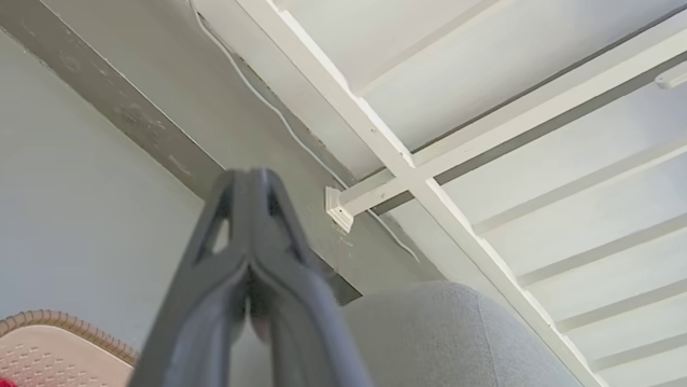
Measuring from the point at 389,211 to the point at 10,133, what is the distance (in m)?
0.887

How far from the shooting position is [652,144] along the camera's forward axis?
3.534 ft

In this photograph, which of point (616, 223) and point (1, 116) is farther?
point (616, 223)

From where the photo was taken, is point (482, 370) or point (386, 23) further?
point (386, 23)

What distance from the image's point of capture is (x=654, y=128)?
1.066 m

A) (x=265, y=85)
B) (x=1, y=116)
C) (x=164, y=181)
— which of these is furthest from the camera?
(x=265, y=85)

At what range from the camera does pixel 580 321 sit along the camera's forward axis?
126.6 centimetres

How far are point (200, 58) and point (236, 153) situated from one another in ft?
0.610

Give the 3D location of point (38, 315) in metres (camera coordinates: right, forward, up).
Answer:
(-0.223, 0.357, -0.092)

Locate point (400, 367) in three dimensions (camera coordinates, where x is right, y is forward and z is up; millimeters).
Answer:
(61, 640, -197)

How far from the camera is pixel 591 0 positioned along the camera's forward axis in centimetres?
90.1

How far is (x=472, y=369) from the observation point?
2.019 feet

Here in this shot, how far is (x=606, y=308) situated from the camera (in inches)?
49.11

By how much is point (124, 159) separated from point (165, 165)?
2.94 inches

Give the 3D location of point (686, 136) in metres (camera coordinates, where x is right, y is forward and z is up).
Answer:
(0.549, 0.965, 0.096)

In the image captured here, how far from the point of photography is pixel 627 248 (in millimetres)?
1121

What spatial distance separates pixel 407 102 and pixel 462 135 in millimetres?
154

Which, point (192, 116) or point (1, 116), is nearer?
point (1, 116)

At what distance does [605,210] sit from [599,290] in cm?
20.5

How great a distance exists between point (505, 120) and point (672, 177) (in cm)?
37.4

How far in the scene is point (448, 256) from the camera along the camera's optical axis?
1.384 metres

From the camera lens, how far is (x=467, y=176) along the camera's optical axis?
3.987 feet

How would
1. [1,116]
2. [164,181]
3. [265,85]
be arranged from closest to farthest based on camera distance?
[1,116]
[164,181]
[265,85]
